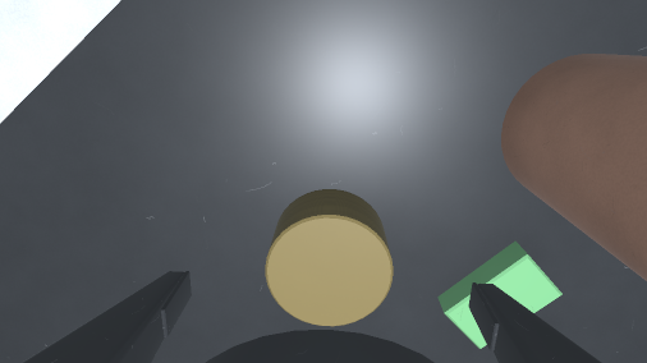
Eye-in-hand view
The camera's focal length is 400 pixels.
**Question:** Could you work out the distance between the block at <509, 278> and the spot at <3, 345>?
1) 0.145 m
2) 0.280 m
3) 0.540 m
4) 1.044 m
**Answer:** 2

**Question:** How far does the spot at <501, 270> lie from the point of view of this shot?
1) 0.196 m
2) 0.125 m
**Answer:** 1

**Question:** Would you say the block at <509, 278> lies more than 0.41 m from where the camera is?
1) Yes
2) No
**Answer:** 2

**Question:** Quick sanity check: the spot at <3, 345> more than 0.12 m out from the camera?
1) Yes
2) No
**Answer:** 1

